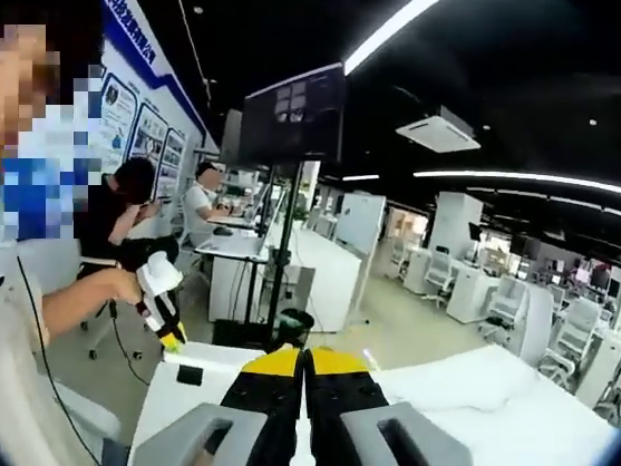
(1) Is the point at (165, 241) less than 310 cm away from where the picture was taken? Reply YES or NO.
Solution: YES
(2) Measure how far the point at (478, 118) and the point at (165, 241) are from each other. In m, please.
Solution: Approximately 3.569 m.
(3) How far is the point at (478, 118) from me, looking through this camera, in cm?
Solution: 218.5 cm, roughly.
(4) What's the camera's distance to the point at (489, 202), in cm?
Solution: Depth: 483.5 cm.
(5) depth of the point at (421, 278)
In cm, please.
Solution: Close to 369.4 cm.
